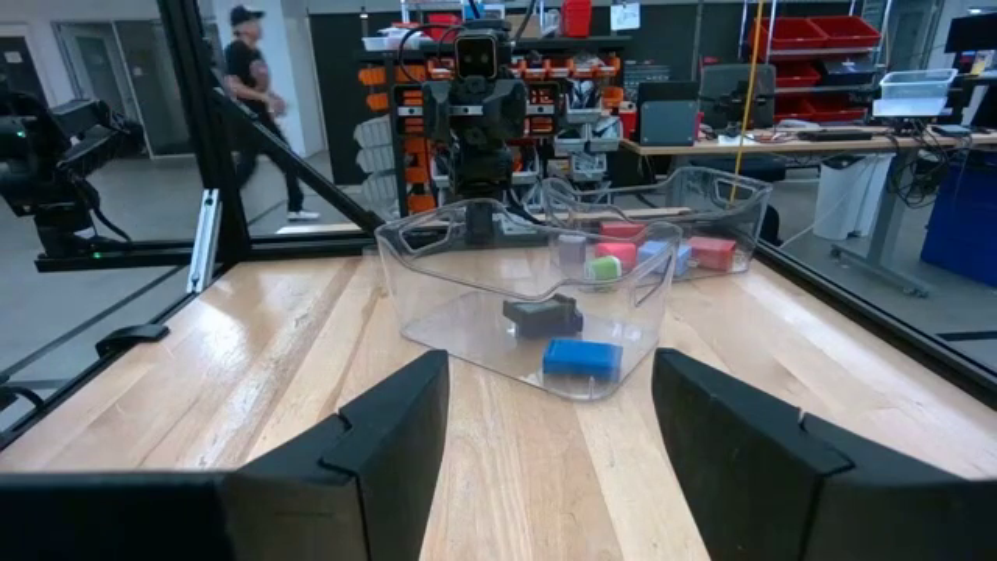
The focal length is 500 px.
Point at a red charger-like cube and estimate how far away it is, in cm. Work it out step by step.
Position in the image: (711, 248)
Edges: (692, 251), (733, 255)
Apparent span = √((733 - 692)² + (255 - 251)²) = 41 px
True span ≈ 5.0 cm
Distance = focal length × true span / apparent span = 500 × 5.0 / 41 = 61.0 cm
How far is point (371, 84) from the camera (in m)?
2.593
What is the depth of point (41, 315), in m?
2.742
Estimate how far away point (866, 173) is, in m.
3.000
